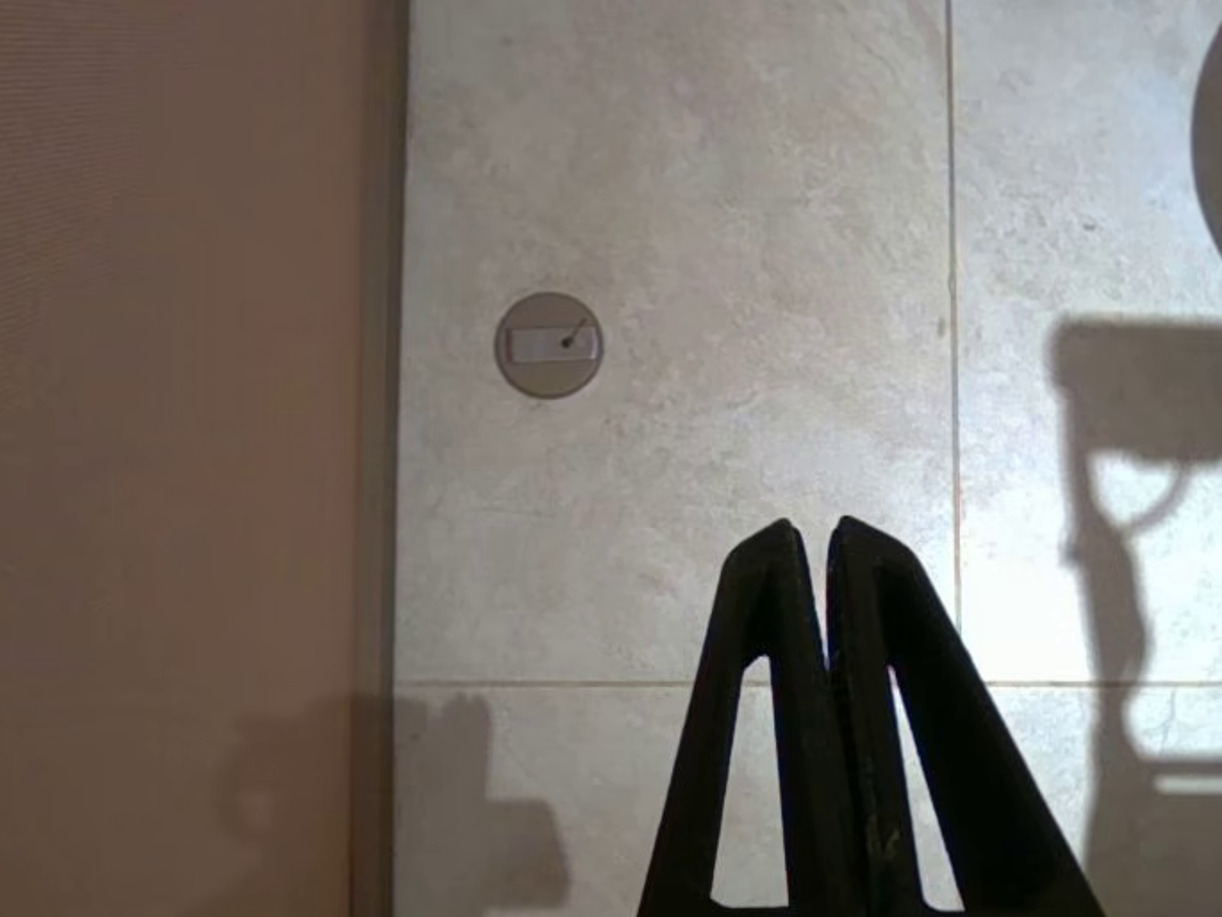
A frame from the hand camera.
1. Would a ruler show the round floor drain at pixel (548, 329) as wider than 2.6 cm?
Yes
